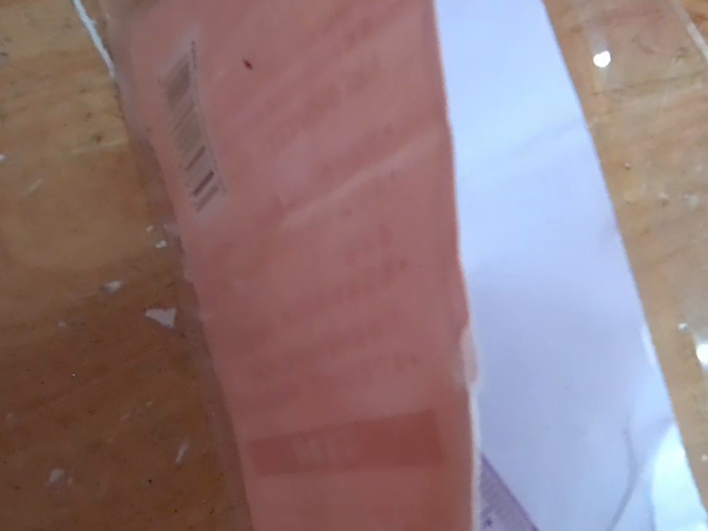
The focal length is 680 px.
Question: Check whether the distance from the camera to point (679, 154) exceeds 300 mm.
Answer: No

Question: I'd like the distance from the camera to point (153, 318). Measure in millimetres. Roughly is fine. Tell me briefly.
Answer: 136 mm.

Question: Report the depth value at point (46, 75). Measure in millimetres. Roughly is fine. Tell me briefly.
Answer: The depth is 142 mm.

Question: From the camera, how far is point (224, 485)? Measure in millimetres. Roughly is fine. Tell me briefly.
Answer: The depth is 132 mm.

